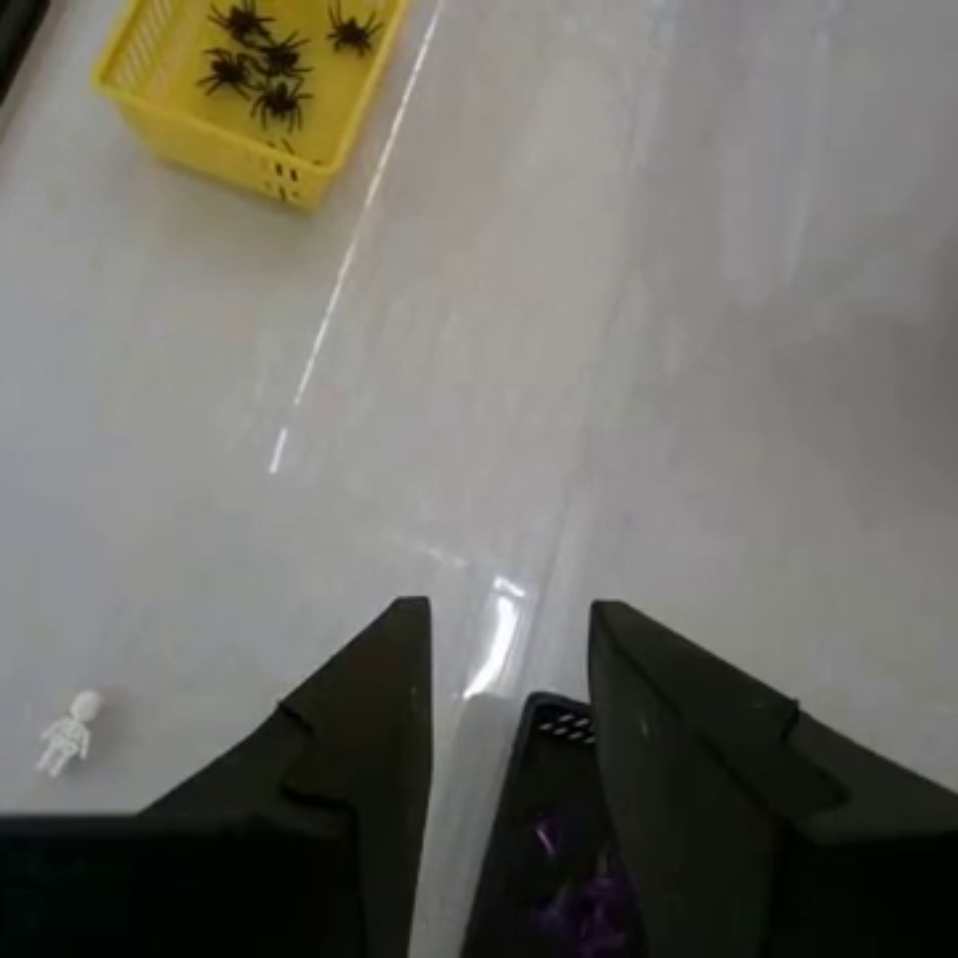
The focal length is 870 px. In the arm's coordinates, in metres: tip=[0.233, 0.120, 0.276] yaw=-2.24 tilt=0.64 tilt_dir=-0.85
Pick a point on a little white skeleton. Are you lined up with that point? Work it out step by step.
Little white skeleton: at (65, 735)
Spot straight below the gripper: (377, 705)
Offset right in the picture ~ -0.129 m
Offset up in the picture ~ -0.013 m
Picture right, in the arm's axes = (cos(yaw), sin(yaw)) = (cos(-2.24), sin(-2.24)) = (-0.620, -0.784)
Picture up, in the arm's axes = (-sin(yaw), cos(yaw)) = (0.784, -0.620)
Move = offset right * picture right + offset up * picture up = -0.129 * (-0.620, -0.784) + (-0.013) * (0.784, -0.620) = (0.070, 0.109) m
Goal = tip + move = (0.233, 0.120) + (0.070, 0.109) = (0.303, 0.229) m
Length of the move = sqrt(0.070**2 + 0.109**2) = 0.130 m
Lined up (within 0.02 m)? 0.130 >= 0.02, so no
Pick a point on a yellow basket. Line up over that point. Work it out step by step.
Yellow basket: at (200, 131)
Spot straight below the gripper: (377, 705)
Offset right in the picture ~ -0.086 m
Offset up in the picture ~ 0.241 m
Picture right, in the arm's axes = (cos(yaw), sin(yaw)) = (cos(-2.24), sin(-2.24)) = (-0.620, -0.784)
Picture up, in the arm's axes = (-sin(yaw), cos(yaw)) = (0.784, -0.620)
Move = offset right * picture right + offset up * picture up = -0.086 * (-0.620, -0.784) + 0.241 * (0.784, -0.620) = (0.242, -0.082) m
Goal = tip + move = (0.233, 0.120) + (0.242, -0.082) = (0.475, 0.038) m
Length of the move = sqrt(0.242**2 + (-0.082)**2) = 0.256 m
Lined up to begin with (within 0.02 m)? 0.256 >= 0.02, so no
